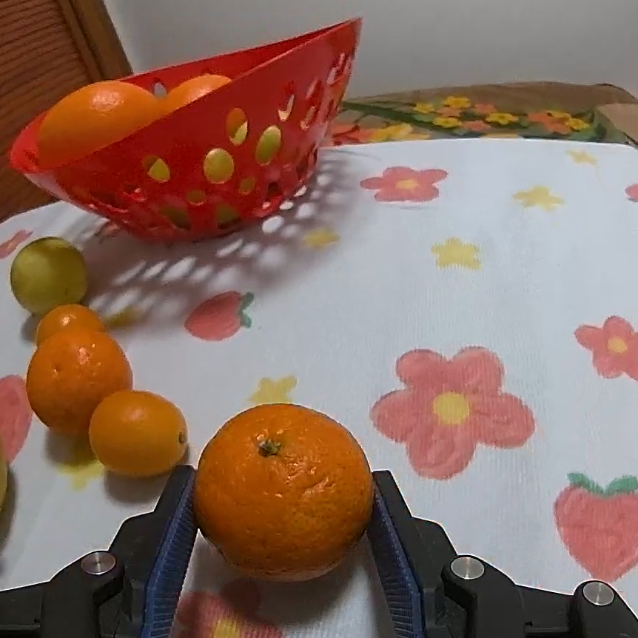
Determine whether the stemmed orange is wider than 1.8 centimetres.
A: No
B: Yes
B
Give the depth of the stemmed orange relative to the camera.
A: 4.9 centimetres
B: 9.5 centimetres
B
